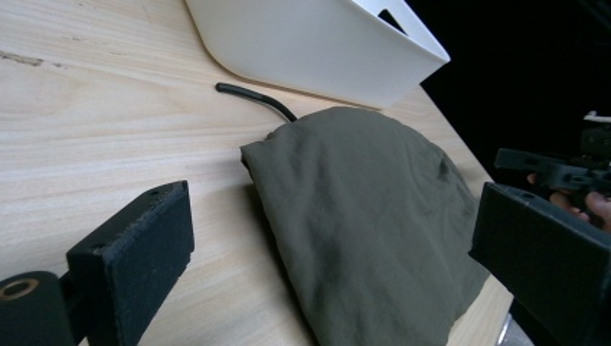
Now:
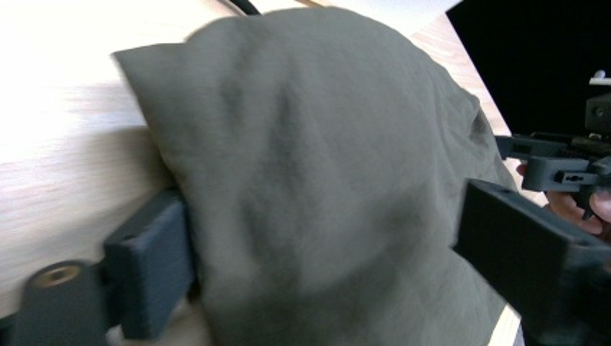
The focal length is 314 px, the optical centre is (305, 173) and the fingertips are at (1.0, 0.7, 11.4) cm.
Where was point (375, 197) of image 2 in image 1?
[374, 213]
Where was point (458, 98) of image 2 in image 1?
[426, 151]
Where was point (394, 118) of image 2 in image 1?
[382, 168]
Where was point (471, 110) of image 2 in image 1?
[436, 158]
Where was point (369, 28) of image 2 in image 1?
[360, 116]
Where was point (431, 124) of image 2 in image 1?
[405, 171]
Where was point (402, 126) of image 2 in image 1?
[388, 172]
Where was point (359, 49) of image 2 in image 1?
[358, 130]
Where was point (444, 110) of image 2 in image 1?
[415, 160]
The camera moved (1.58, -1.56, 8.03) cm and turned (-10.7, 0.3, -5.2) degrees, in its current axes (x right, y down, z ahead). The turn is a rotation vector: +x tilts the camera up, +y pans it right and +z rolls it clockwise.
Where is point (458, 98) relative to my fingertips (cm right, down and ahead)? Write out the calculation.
Same point in image 1: (426, 151)
Lens distortion: small
Corrected for the turn = (426, 151) rotated by (10.7, -0.3, 5.2) degrees = (432, 102)
Shift in x = 432 − 458 = -26 px
Pixels from centre = 432 − 305 = 127 px
Depth = (focal length × move right − pixels from centre × move ahead) ÷ shift = (314 × 1.58 − 127 × 8.03) ÷ (-26) = (496.12 − 1019.81) ÷ (-26) = -523.69 ÷ (-26) = 20.1 cm
Right of the camera = (x − centre x) × depth ÷ focal length = (458 − 305) × 20.1 ÷ 314 = 9.8 cm
Down from the camera = (y − centre y) × depth ÷ focal length = (98 − 173) × 20.1 ÷ 314 = -4.8 cm
From the fingertips = (right, down, depth) − fingertips = (9.8, -4.8, 20.1) − (1.0, 0.7, 11.4) = (8.8, -5.5, 8.7) cm
Is that point where the fingertips would close? no
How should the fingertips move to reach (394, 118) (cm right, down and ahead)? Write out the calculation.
Same point in image 1: (382, 168)
Lens distortion: small, but there's too little parallax to triangulate reliably
Depth ≈ 12.0 cm
Right of the camera = (x − centre x) × depth ÷ focal length = (394 − 305) × 12.0 ÷ 314 = 3.4 cm
Down from the camera = (y − centre y) × depth ÷ focal length = (118 − 173) × 12.0 ÷ 314 = -2.1 cm
From the fingertips = (right, down, depth) − fingertips = (3.4, -2.1, 12.0) − (1.0, 0.7, 11.4) = (2.4, -2.8, 0.6) cm
Is that point where the fingertips would close? no
